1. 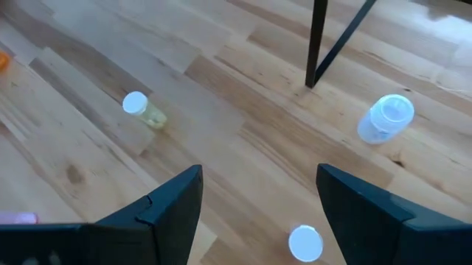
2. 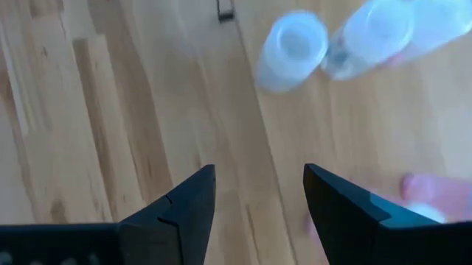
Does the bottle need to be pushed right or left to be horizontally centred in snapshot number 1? Left
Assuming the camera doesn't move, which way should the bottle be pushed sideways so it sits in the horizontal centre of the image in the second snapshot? Left
